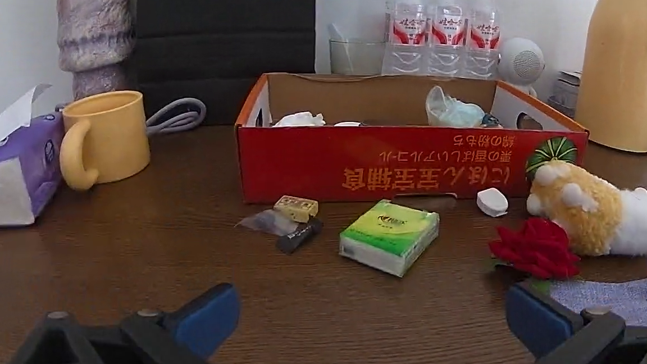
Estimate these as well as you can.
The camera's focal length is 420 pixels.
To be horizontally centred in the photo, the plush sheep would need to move left.
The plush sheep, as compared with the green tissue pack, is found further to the right in the image.
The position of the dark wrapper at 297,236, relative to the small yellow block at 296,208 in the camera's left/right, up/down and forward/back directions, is 0.6 centimetres right, 2.0 centimetres down and 2.7 centimetres back.
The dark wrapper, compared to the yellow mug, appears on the right side in the image.
